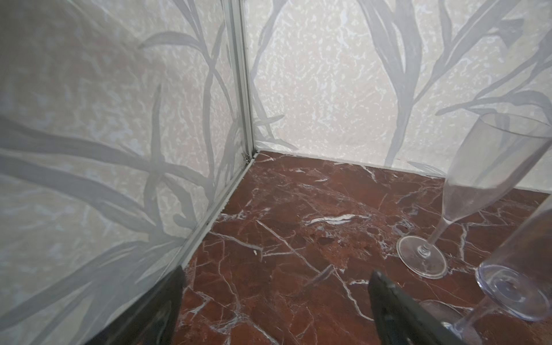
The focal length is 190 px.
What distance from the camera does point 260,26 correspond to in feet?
1.406

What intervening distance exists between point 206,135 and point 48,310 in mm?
314

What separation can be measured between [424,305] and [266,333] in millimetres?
211

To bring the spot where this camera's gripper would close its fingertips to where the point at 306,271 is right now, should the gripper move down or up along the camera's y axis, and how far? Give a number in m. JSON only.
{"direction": "down", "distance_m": 0.092}

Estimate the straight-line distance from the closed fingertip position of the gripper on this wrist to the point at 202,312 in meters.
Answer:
0.225

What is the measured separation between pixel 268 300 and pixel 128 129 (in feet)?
0.943

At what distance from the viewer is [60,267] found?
0.687 ft

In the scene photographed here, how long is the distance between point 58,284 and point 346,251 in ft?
1.213

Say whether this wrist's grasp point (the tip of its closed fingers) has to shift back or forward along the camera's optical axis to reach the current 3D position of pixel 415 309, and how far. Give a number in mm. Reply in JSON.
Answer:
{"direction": "back", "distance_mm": 26}

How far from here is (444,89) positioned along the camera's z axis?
0.400 m

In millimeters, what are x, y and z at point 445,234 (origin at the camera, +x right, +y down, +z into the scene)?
(300, 103, 340)

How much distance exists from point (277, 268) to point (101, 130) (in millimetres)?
288

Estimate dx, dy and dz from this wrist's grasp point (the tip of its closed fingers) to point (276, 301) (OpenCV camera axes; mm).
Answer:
(2, 115, 171)

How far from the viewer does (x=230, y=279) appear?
28.9 centimetres

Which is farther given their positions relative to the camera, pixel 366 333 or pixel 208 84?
pixel 208 84

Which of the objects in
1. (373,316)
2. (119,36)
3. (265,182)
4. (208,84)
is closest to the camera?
(373,316)

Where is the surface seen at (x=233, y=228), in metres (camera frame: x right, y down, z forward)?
(-0.076, 0.099, 0.358)

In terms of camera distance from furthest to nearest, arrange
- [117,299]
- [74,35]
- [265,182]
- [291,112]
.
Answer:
[291,112] > [265,182] > [117,299] > [74,35]

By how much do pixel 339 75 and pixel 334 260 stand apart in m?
0.365

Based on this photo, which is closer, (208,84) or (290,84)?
(208,84)

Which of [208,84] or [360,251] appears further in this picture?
[208,84]

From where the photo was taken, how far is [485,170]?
7.61 inches

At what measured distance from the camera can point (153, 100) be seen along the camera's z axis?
287mm

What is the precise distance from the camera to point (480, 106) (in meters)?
0.398

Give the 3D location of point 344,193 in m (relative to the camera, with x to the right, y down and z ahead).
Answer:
(0.152, 0.043, 0.422)

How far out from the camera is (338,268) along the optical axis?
11.74 inches

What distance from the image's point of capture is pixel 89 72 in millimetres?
208
